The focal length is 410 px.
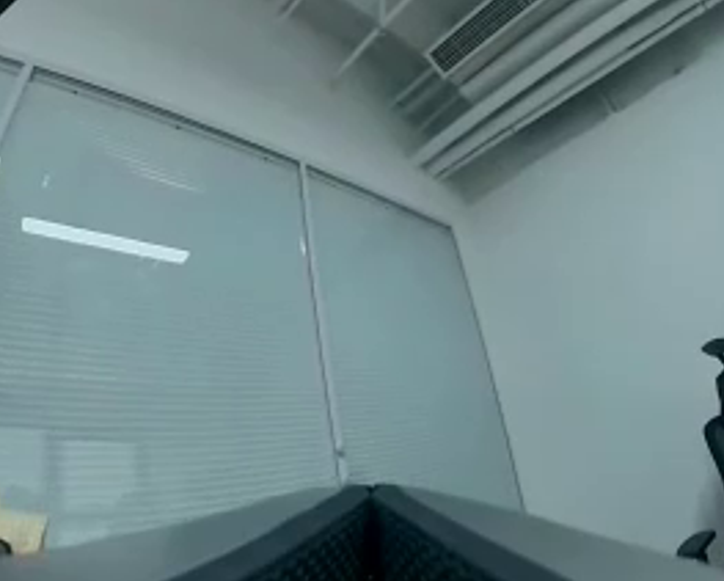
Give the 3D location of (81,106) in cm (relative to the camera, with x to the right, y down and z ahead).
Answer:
(-94.5, -61.5, 119.6)

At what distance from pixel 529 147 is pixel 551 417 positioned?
1706mm

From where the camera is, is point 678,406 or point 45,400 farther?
point 678,406

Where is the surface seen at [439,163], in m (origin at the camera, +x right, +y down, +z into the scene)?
(0.484, -0.807, 2.550)

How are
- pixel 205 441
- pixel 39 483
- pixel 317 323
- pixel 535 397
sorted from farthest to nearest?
pixel 535 397
pixel 317 323
pixel 205 441
pixel 39 483

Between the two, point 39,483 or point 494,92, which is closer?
point 39,483

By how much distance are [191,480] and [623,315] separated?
1957 millimetres

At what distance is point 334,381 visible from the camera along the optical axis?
143.0cm

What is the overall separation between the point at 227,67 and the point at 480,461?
7.018 ft

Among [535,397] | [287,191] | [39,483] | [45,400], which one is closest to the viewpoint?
[39,483]

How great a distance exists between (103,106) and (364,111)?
1.52 meters

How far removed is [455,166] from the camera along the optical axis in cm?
256.5

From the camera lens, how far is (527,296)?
2253 mm

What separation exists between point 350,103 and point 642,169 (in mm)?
1682

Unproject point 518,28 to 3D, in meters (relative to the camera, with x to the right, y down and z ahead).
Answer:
(0.793, -1.354, 1.854)

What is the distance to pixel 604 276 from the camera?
1950 mm

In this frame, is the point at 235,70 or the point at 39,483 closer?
the point at 39,483

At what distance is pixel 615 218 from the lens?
198.0cm

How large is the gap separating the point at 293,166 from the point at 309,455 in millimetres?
1196

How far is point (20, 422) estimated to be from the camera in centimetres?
78.2

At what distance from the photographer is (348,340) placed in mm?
1558

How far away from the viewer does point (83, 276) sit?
1.02 metres

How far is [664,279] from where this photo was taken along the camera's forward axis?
1718 mm
